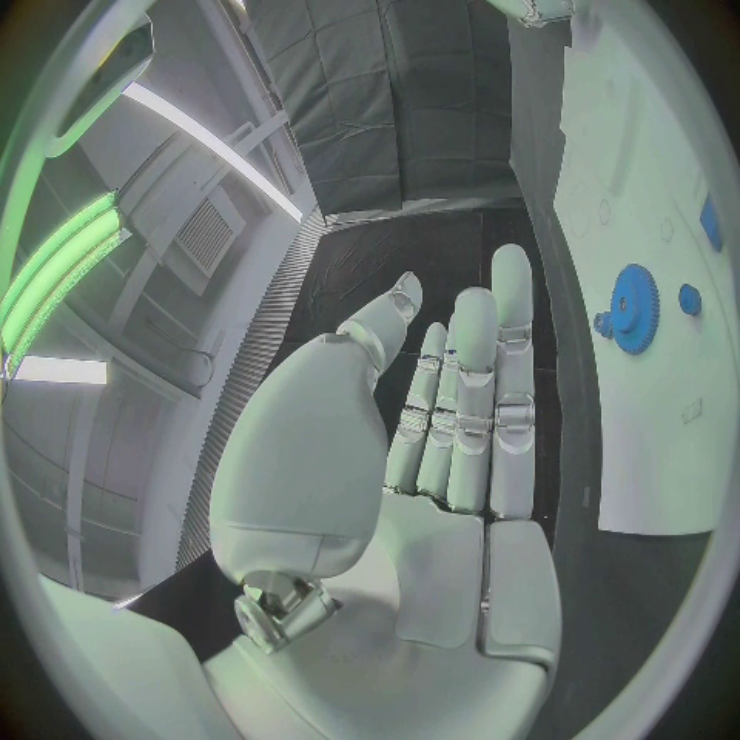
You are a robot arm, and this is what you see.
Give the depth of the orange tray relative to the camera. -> I don't see the orange tray anywhere in the frame.
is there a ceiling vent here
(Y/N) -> Y.
